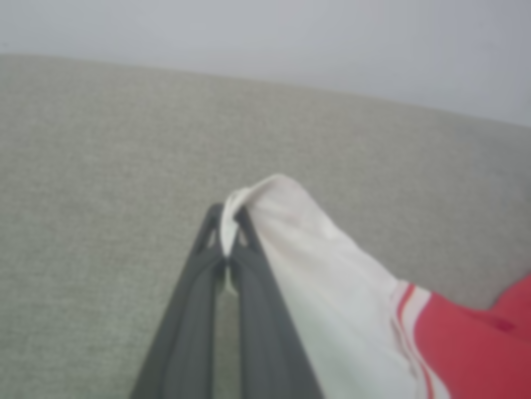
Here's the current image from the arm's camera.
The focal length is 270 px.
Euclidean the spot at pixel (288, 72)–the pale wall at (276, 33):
3.1 inches.
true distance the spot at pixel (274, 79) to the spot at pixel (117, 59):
11.9 inches.
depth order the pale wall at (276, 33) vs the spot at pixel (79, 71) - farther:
The pale wall at (276, 33).
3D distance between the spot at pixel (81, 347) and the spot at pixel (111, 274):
1.5 inches.
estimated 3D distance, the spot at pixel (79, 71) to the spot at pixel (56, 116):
4.0 inches.
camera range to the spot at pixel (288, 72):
21.1 inches.
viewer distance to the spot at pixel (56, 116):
8.7 inches.
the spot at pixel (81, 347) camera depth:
4.9 inches.
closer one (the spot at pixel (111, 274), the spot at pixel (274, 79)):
The spot at pixel (111, 274).
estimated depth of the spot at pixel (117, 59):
18.6 inches.
